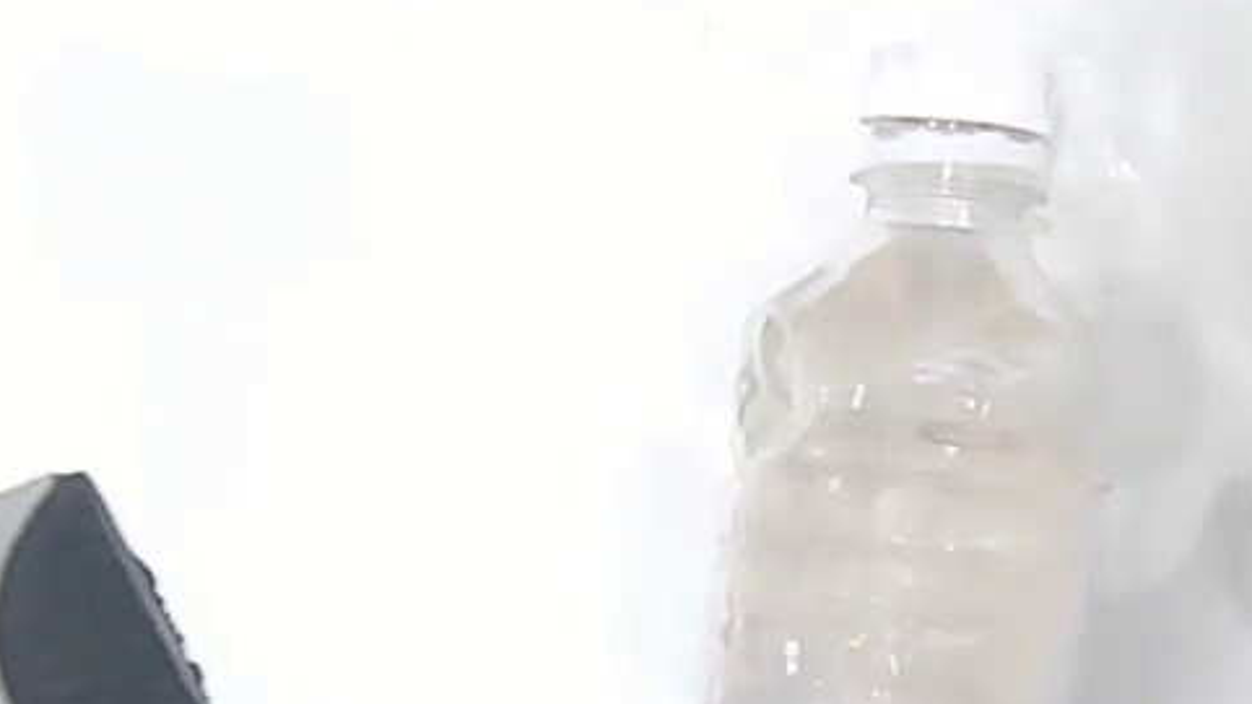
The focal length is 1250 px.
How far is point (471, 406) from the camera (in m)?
0.245
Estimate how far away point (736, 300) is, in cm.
23.8
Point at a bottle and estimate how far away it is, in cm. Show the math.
Location: (918, 419)
Endpoints: (728, 573), (1081, 617)
Size in pixels = sqrt((1081 - 728)^2 + (617 - 573)^2) = 356 px
Real size ≈ 5.6 cm
Depth = focal length * real size / size in pixels = 1250 * 5.6 / 356 = 19.7 cm
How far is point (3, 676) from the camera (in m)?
0.091
